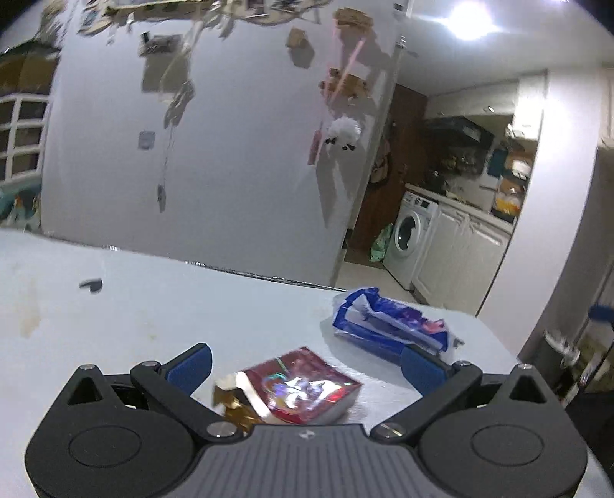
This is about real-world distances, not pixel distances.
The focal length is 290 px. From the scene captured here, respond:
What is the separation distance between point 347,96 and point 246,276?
25.12 inches

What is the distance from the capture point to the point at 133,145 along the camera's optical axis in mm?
683

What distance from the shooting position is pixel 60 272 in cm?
23.4

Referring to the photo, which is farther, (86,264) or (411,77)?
(411,77)

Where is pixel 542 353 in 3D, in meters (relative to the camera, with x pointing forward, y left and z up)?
(1.015, -1.165, -0.364)

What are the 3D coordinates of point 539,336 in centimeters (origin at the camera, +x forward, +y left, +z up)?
(105.8, -117.6, -29.0)

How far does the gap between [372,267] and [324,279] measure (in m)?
2.03

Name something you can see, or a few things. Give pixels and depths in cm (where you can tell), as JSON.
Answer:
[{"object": "white table", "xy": [134, 307], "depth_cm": 23.0}, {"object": "shiny red packet", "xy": [303, 387]}]

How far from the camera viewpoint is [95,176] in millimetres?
700

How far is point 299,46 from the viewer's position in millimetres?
608

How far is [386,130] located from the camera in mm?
2600

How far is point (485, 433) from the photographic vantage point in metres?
0.05

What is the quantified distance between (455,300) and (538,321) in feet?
2.46

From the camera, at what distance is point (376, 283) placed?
97.58 inches

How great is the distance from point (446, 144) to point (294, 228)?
2754mm

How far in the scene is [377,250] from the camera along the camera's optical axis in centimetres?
296.4

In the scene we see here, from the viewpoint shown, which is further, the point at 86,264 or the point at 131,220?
the point at 131,220

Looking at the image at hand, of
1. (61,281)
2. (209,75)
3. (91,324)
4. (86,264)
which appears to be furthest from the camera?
(209,75)
